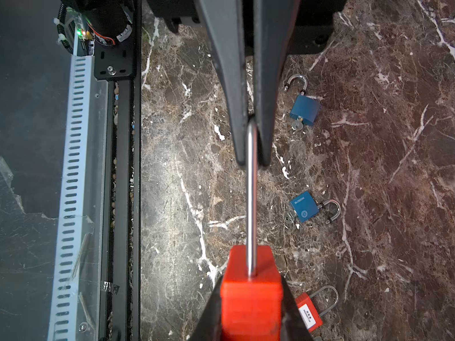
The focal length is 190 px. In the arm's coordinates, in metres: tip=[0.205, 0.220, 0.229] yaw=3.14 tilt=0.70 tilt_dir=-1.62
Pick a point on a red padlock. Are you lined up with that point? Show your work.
Red padlock: at (251, 301)
Where the gripper would land, going straight down: (246, 285)
Error right in the picture ≈ 0.001 m
Error up in the picture ≈ 0.001 m
Picture right, in the arm's axes = (cos(yaw), sin(yaw)) = (cos(3.14), sin(3.14)) = (-1.000, 0.002)
Picture up, in the arm's axes = (-sin(yaw), cos(yaw)) = (-0.002, -1.000)
Move = error right × picture right + error up × picture up = 0.001 × (-1.000, 0.002) + 0.001 × (-0.002, -1.000) = (-0.001, -0.001) m
Goal = tip + move = (0.205, 0.220) + (-0.001, -0.001) = (0.204, 0.219) m
Length of the move = √((-0.001)² + (-0.001)²) = 0.001 m
Lined up (within 0.02 m)? 0.001 < 0.02, so yes
